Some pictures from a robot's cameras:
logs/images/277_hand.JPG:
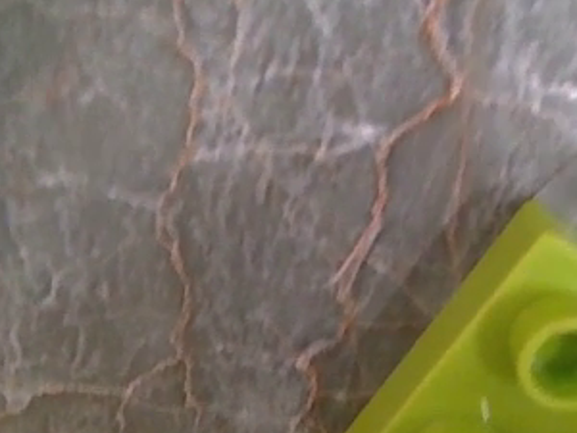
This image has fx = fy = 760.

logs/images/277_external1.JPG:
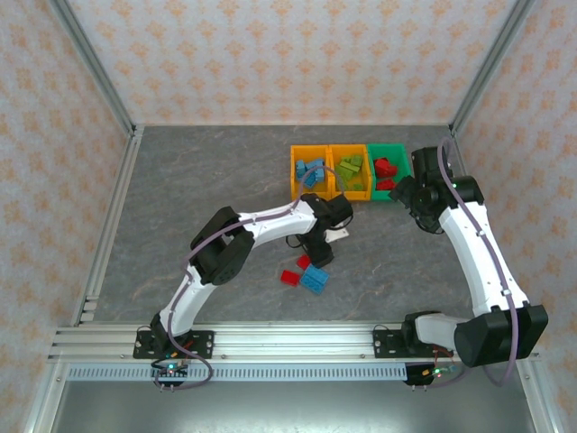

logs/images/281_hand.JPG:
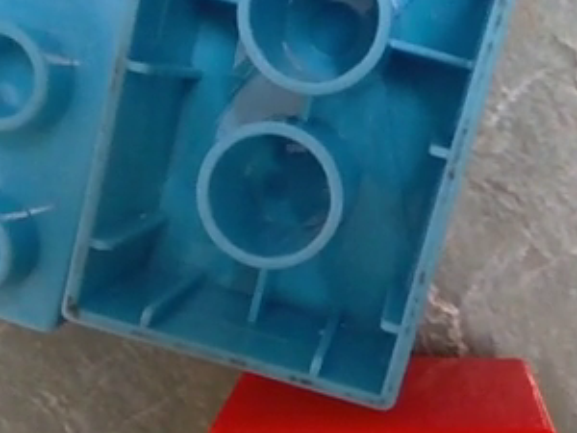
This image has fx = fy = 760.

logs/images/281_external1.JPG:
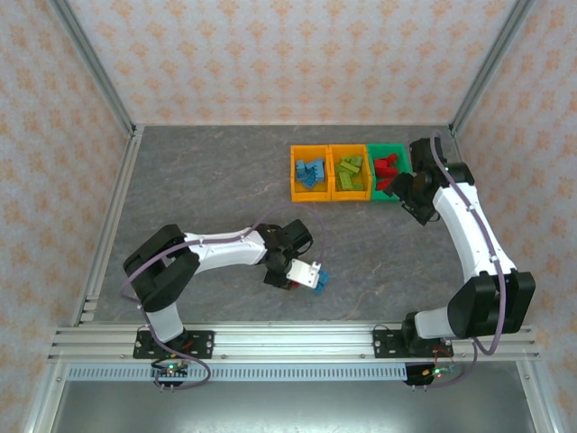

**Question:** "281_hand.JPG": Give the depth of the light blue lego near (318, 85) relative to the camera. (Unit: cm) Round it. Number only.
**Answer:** 7

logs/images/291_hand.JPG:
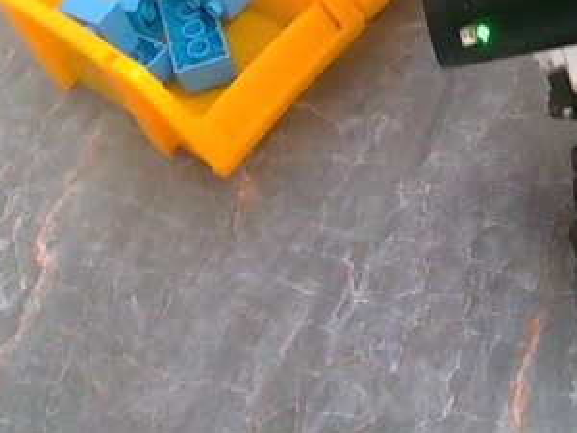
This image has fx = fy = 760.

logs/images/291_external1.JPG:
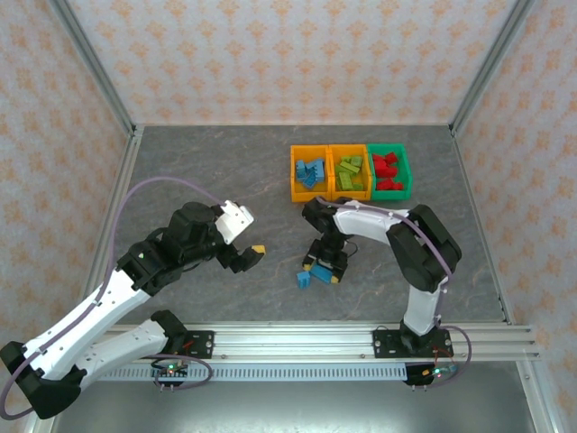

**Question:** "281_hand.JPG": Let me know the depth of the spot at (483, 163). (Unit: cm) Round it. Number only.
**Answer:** 9

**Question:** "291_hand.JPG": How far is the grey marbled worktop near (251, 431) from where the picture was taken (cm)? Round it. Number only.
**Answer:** 34

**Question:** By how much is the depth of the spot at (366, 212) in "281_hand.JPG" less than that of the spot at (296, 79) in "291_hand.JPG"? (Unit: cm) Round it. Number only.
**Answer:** 33

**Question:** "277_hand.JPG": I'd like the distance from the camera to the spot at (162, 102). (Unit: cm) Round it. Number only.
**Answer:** 7

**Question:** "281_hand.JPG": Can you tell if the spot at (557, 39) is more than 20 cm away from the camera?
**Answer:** no

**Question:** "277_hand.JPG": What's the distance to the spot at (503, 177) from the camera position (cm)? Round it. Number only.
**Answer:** 7

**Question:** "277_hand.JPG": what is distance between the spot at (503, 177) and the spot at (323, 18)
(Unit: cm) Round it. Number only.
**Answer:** 2

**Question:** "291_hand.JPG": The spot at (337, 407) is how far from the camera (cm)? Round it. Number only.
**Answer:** 34

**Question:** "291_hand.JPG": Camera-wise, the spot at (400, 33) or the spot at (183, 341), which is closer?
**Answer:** spot at (183, 341)

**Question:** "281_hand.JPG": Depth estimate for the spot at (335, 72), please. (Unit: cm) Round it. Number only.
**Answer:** 8

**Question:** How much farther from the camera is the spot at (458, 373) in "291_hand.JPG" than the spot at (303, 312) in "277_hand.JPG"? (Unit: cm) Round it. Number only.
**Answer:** 25

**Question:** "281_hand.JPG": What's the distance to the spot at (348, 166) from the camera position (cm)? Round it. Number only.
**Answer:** 7

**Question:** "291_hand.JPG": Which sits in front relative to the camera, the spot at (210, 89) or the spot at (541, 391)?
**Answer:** spot at (541, 391)

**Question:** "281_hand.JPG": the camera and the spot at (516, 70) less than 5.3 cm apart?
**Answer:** no

